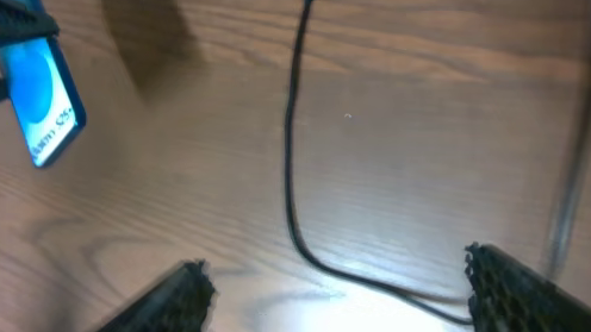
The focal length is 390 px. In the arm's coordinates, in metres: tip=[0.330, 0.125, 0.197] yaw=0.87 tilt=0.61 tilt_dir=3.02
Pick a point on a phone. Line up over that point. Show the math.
Phone: at (48, 106)
Where the gripper would land: (426, 214)
Offset right in the image ≈ -0.253 m
Offset up in the image ≈ 0.077 m
Image right, in the arm's axes = (cos(yaw), sin(yaw)) = (cos(0.87), sin(0.87)) = (0.645, 0.764)
Image up, in the arm's axes = (-sin(yaw), cos(yaw)) = (-0.764, 0.645)
Move = offset right × image right + offset up × image up = -0.253 × (0.645, 0.764) + 0.077 × (-0.764, 0.645) = (-0.222, -0.144) m
Target = tip + move = (0.330, 0.125) + (-0.222, -0.144) = (0.108, -0.019) m
Length of the move = √((-0.222)² + (-0.144)²) = 0.265 m
Lined up before the move (within 0.02 m)? 0.265 ≥ 0.02, so no
